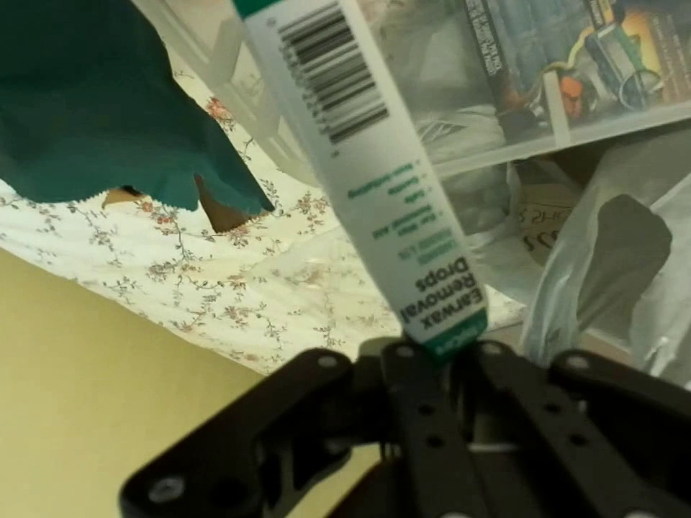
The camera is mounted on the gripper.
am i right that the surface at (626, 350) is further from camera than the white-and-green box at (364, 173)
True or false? true
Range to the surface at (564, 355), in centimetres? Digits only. 12.6
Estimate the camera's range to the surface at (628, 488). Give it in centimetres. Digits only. 7.6
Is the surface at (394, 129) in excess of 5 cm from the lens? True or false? true
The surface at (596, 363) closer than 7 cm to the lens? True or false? false
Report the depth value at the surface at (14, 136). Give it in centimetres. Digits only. 19.4
